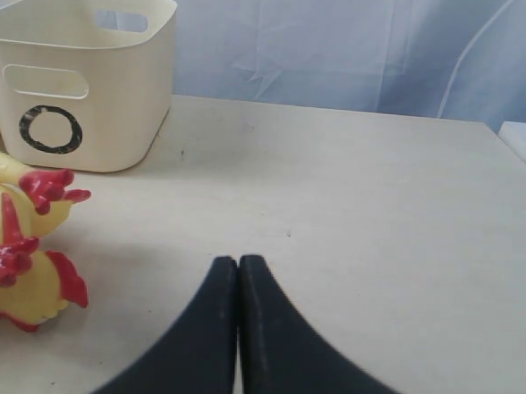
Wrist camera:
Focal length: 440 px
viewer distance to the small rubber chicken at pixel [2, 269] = 236 millimetres
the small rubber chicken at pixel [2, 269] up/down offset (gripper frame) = 60 millimetres down
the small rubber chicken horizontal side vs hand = left
